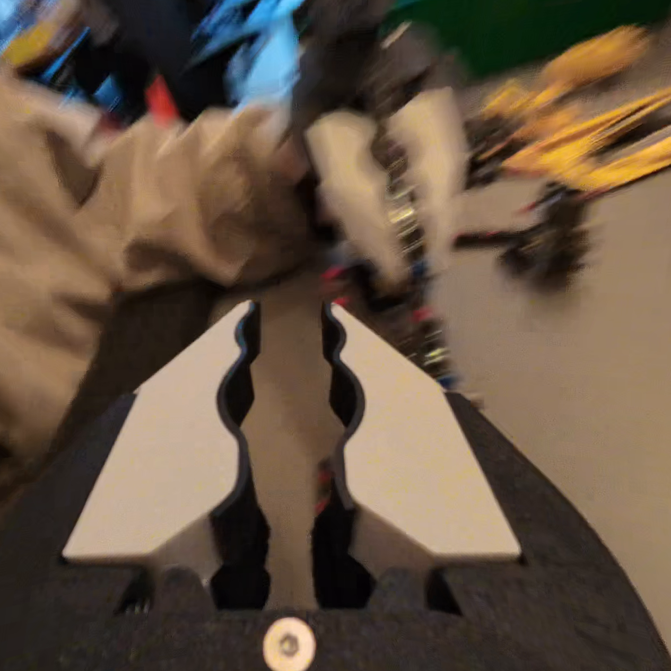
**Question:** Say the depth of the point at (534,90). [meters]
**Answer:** About 0.467m.

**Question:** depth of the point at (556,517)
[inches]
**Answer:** 2.8in, roughly.

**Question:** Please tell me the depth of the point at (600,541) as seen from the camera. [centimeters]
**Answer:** The point at (600,541) sits about 6.7cm away.

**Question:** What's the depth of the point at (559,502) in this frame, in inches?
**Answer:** Approximately 2.9in.

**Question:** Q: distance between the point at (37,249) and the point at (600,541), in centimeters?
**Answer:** Best guess: 40.5cm.

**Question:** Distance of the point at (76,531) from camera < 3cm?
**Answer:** No

